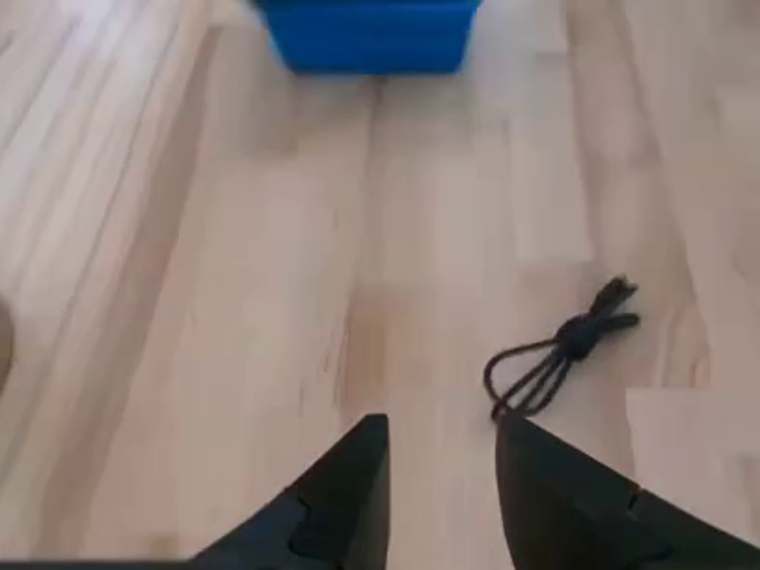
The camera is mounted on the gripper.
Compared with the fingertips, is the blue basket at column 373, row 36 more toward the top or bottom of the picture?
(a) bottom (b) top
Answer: b
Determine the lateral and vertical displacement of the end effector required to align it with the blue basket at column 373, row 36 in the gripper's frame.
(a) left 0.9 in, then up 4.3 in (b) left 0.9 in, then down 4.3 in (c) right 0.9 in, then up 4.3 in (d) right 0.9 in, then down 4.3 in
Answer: a
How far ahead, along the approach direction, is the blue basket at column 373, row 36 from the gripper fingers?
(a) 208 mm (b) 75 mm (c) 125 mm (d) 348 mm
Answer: d
